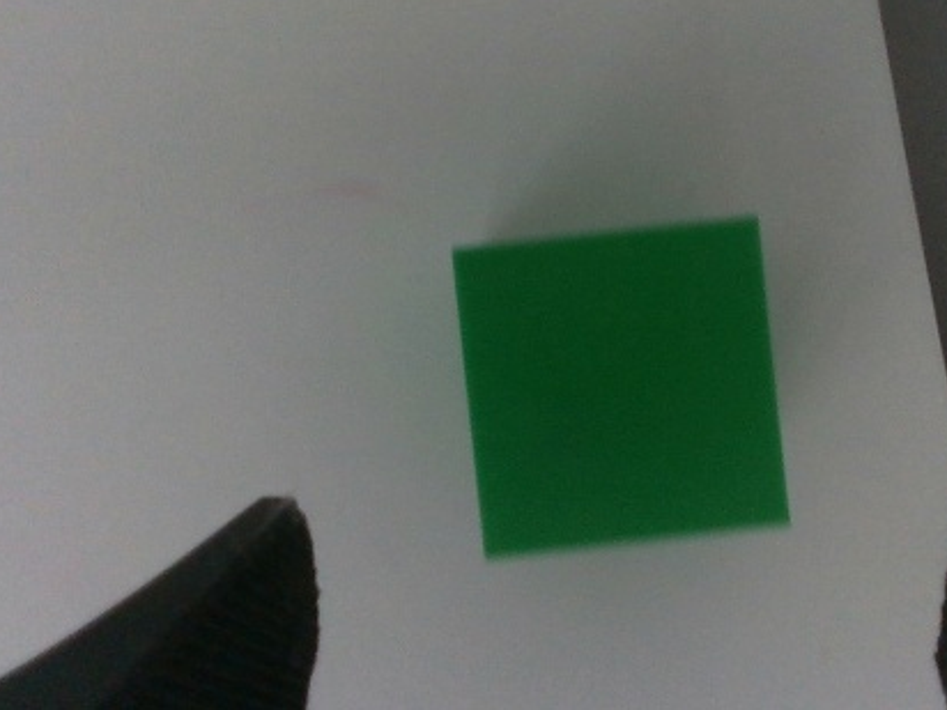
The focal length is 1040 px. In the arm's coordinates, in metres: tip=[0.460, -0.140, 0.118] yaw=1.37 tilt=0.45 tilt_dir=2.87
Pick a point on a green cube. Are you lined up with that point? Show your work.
Green cube: pixel (619, 384)
Where the gripper would land: (604, 535)
Error right in the image ≈ 0.002 m
Error up in the image ≈ 0.024 m
Image right, in the arm's axes = (cos(yaw), sin(yaw)) = (cos(1.37), sin(1.37)) = (0.199, 0.980)
Image up, in the arm's axes = (-sin(yaw), cos(yaw)) = (-0.980, 0.199)
Move = error right × image right + error up × image up = 0.002 × (0.199, 0.980) + 0.024 × (-0.980, 0.199) = (-0.023, 0.007) m
Goal = tip + move = (0.460, -0.140) + (-0.023, 0.007) = (0.437, -0.133) m
Distance to move = √((-0.023)² + 0.007²) = 0.024 m
Lined up (within 0.02 m)? 0.024 ≥ 0.02, so no
